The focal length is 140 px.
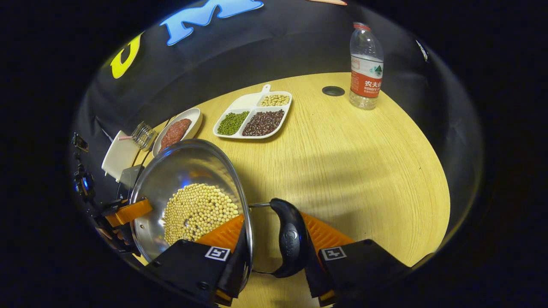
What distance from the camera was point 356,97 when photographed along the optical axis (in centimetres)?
20.5

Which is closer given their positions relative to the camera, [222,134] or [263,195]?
[263,195]

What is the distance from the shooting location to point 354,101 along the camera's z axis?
21.7 cm

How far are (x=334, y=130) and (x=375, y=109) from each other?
0.12 m

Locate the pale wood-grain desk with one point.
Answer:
(355, 162)

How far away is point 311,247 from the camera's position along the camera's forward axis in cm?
7.3

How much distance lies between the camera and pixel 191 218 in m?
0.17

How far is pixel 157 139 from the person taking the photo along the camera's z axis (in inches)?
12.97

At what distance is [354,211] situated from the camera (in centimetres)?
12.9

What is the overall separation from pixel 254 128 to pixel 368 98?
0.738 feet

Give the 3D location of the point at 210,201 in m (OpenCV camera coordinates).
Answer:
(-0.099, 0.077, 0.186)

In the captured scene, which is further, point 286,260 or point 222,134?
point 222,134

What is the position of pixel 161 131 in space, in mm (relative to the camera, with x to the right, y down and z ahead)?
(-498, -131, 438)

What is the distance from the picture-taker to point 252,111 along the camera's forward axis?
26.8 centimetres

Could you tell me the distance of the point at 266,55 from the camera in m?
0.31

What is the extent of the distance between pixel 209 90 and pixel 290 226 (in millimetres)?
527

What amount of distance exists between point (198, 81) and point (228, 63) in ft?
0.46

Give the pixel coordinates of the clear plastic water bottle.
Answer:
[365,64]

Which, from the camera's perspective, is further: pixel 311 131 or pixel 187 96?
pixel 187 96
